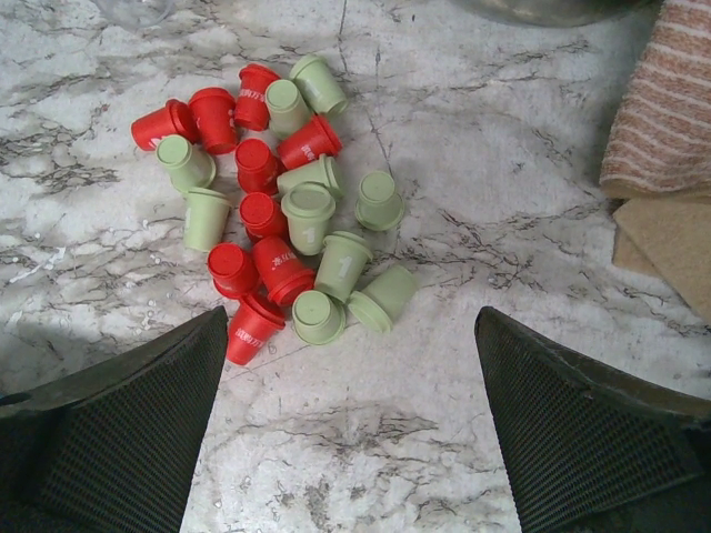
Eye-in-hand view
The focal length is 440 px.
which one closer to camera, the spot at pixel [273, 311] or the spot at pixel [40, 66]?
spot at pixel [273, 311]
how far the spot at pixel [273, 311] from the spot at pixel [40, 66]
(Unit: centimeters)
31.4
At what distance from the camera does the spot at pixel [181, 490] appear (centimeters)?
11.1
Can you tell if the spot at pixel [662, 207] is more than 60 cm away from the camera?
No
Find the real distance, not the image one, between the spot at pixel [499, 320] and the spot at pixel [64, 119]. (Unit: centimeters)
40.0
